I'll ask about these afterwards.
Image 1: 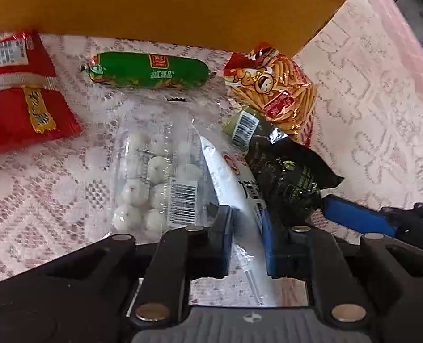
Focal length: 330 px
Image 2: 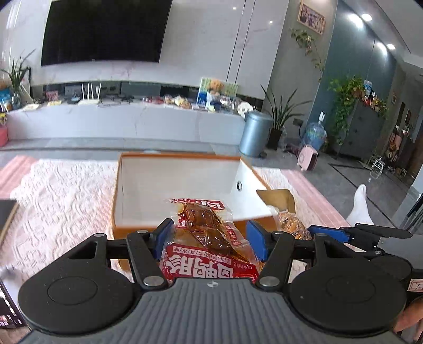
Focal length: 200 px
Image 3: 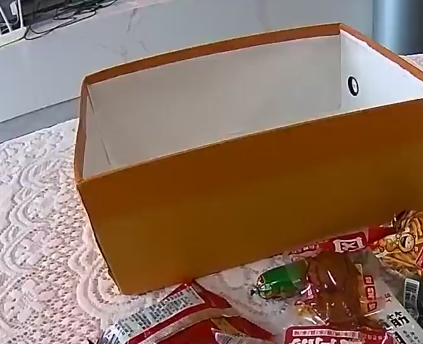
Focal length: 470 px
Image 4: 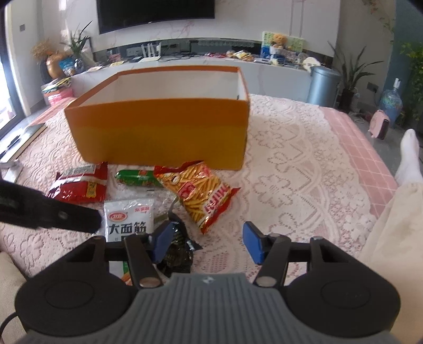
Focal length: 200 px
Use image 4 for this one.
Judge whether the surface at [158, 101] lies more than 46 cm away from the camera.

No.

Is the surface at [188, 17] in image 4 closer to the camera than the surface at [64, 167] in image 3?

No.

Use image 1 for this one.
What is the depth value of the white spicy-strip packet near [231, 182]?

14.8 cm.

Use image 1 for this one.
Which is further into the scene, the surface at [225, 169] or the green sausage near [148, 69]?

The green sausage near [148, 69].

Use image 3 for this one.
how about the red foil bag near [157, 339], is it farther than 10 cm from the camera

Yes.

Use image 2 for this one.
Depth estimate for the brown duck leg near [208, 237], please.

14.2 cm.

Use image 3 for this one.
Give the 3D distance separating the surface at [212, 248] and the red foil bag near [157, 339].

8.9 cm.

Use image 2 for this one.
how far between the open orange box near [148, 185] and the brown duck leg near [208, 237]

33.8 cm.

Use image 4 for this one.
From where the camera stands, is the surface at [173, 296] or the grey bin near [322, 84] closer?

The surface at [173, 296].

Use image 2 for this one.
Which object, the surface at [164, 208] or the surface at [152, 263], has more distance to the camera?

The surface at [164, 208].

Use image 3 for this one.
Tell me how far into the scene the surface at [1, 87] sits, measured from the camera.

170.5 cm.

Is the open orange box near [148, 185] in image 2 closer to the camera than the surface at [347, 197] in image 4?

No.

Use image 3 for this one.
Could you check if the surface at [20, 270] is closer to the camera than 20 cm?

No.

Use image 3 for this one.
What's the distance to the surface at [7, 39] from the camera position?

168.7 cm.

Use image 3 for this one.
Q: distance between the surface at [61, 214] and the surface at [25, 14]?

161.2 cm.

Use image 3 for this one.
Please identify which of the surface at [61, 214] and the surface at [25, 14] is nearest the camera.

The surface at [61, 214].

